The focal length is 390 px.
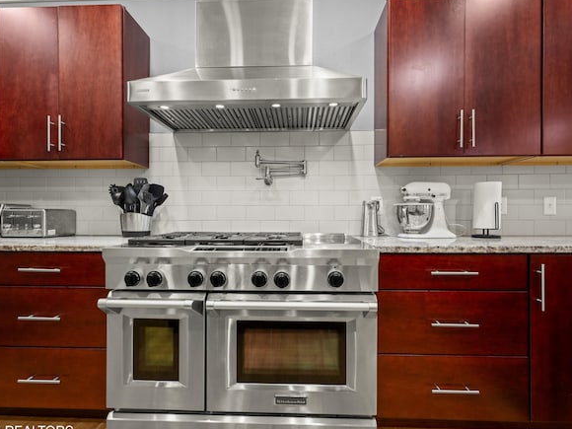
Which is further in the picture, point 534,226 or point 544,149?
point 534,226

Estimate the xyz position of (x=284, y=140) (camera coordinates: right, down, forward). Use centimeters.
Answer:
(-1, -49, 259)

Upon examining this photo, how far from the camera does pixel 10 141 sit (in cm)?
232

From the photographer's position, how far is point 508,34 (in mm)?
2100

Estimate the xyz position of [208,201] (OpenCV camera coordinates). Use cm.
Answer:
(-52, -9, 263)

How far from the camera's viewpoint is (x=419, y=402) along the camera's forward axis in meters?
1.86

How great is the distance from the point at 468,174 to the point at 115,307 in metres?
2.19

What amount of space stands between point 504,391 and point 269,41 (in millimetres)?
2139

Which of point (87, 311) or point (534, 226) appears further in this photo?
point (534, 226)

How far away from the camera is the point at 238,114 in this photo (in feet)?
7.50

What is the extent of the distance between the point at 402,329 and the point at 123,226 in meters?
1.72

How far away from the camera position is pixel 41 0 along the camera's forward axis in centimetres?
271

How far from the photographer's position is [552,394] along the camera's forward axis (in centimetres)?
182

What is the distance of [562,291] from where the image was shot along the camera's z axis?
1.81m

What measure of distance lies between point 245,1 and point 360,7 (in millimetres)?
836

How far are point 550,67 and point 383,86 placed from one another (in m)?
0.87

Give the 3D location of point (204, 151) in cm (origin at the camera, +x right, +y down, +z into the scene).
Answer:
(-54, -42, 263)

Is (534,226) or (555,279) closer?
(555,279)

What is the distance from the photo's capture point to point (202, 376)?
182 cm

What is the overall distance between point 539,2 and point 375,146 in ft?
3.71

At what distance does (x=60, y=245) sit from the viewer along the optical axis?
1.95 meters
